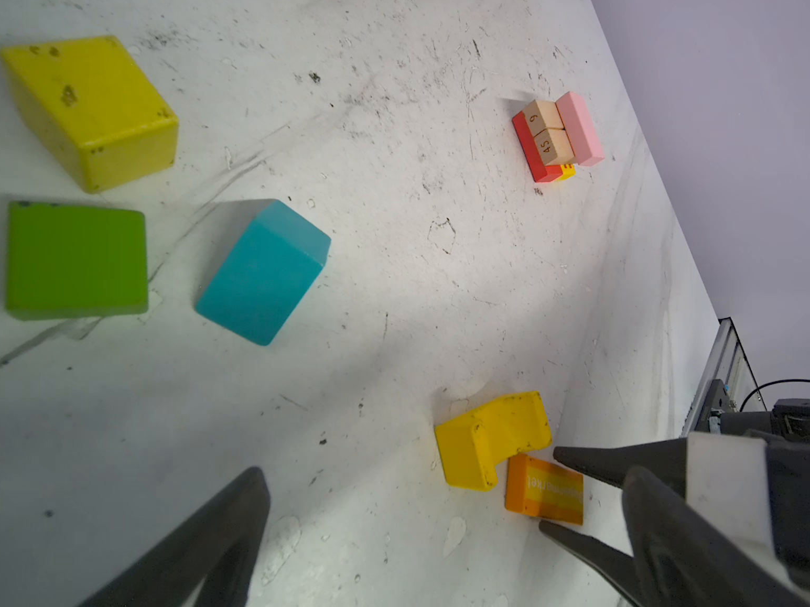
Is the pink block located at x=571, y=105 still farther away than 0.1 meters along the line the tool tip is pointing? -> yes
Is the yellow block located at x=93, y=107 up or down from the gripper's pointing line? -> To aim directly at the yellow block located at x=93, y=107, the end effector must shift, in its own frame, up.
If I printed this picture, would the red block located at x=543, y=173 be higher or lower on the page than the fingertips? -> In the picture, the red block located at x=543, y=173 appears higher than the fingertips.
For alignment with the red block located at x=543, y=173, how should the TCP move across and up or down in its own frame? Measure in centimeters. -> To center the red block located at x=543, y=173 on the tool axis, the gripper moves 8.8 centimeters to the right and 3.1 centimeters up.
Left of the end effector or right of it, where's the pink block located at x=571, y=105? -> For the pink block located at x=571, y=105, it's right.
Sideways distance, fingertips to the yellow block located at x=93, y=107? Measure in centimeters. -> 10.5 centimeters to the left to line up with the yellow block located at x=93, y=107.
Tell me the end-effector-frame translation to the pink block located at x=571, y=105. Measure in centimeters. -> The TCP reaches the pink block located at x=571, y=105 after a tool-frame translation of 11.3 centimeters to the right, 8.2 centimeters up and 28.7 centimeters forward.
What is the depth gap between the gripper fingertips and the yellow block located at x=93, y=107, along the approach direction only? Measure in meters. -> It's 0.057 meters.
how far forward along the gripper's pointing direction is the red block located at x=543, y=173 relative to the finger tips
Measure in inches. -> Around 10.3 inches to go.
